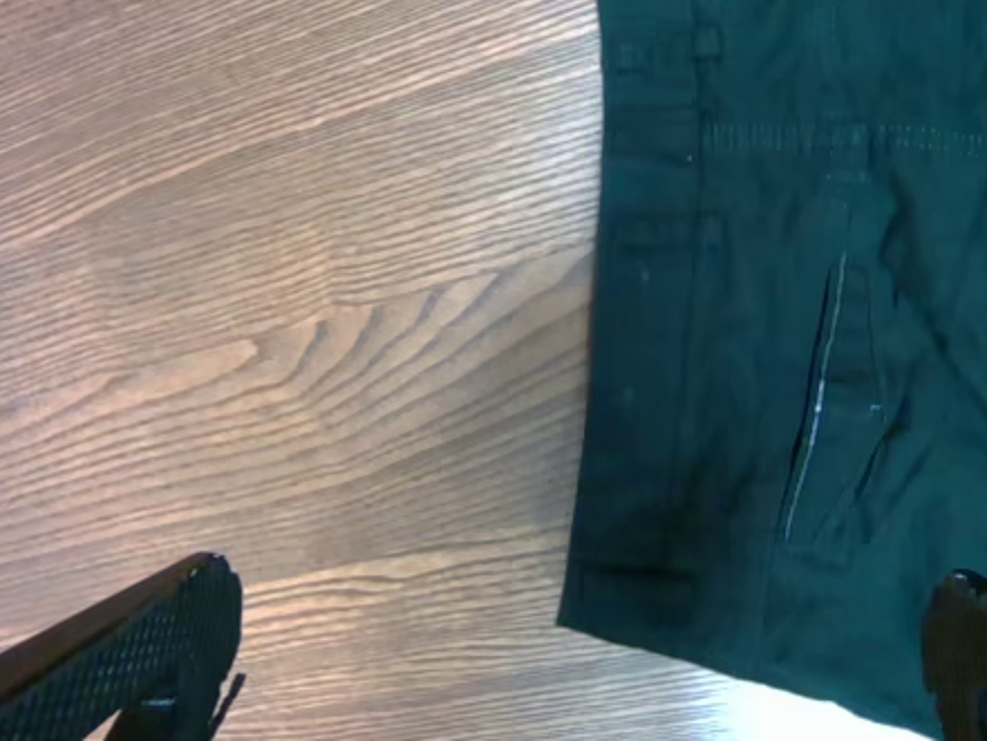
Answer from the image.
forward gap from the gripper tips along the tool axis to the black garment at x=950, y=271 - 9 in
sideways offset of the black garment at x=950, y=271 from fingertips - right: 6 in
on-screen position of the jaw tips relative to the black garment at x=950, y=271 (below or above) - below
